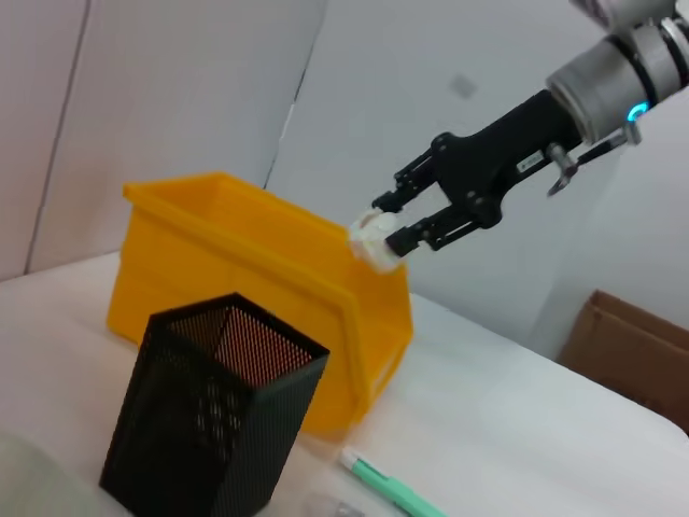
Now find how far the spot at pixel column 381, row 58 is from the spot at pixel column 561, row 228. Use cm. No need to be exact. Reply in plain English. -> Straight-line distance, the spot at pixel column 561, row 228 to the spot at pixel column 381, row 58: 31 centimeters.
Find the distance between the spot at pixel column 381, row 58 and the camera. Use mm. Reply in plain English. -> From the viewpoint of this photo, the spot at pixel column 381, row 58 is 824 millimeters away.
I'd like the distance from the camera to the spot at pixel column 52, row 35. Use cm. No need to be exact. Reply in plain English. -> The depth of the spot at pixel column 52, row 35 is 45 centimeters.
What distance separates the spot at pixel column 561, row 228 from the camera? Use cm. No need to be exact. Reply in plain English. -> Seen from the camera, the spot at pixel column 561, row 228 lies at a depth of 80 centimeters.
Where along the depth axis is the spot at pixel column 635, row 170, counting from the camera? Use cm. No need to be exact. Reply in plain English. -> The spot at pixel column 635, row 170 is at a depth of 255 centimeters.
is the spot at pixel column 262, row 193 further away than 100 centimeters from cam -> No
